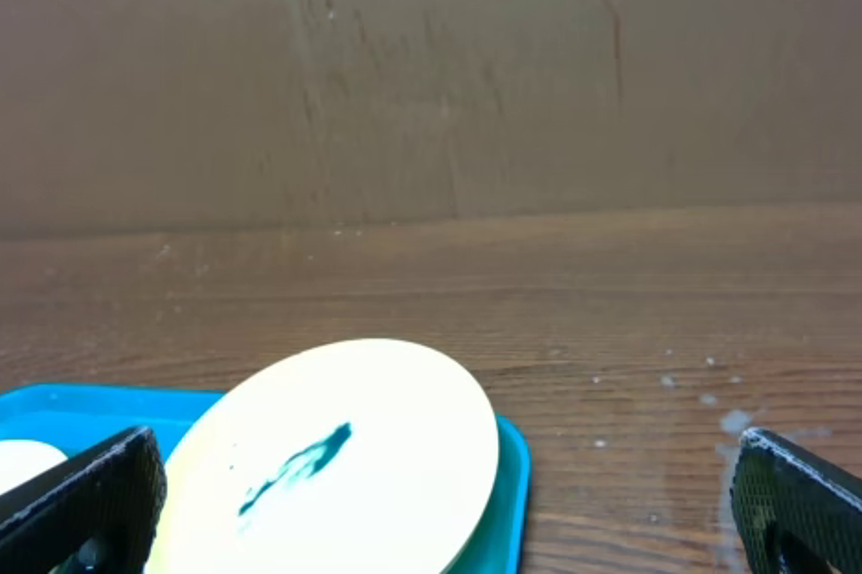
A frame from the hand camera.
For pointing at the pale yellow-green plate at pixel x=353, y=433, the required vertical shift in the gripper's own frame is down.
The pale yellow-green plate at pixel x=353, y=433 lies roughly 26.5 cm from the fingertips.
